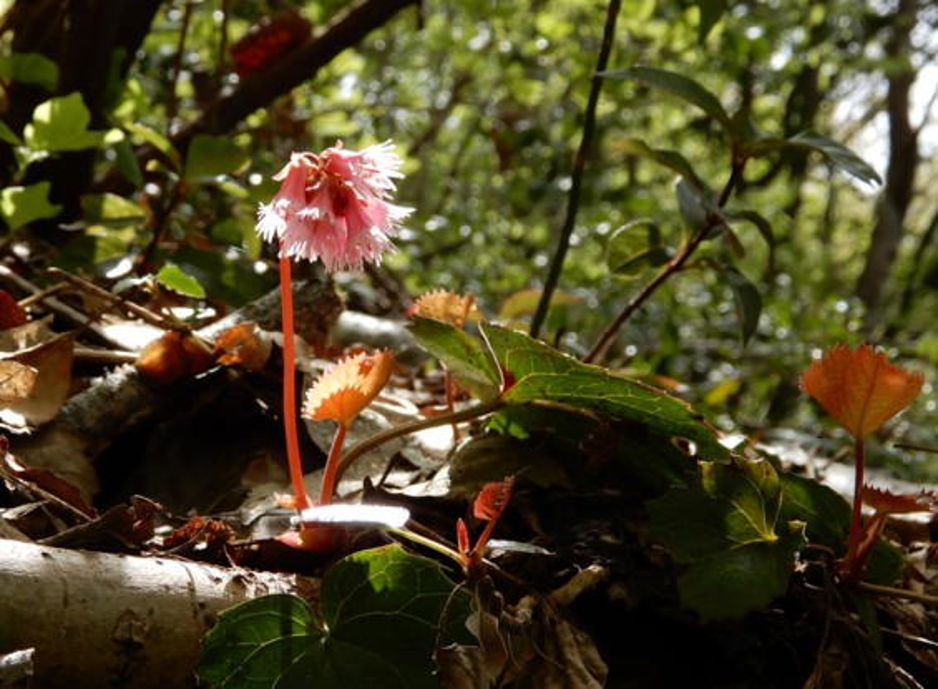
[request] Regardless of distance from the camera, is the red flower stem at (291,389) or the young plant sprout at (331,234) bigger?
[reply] the young plant sprout
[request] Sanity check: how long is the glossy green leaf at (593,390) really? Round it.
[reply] 3 in
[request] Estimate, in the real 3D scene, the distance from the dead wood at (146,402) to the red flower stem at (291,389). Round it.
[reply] 4 in
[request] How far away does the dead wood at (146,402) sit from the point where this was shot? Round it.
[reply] 20 in
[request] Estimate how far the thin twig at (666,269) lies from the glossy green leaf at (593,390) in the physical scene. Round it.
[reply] 6 in
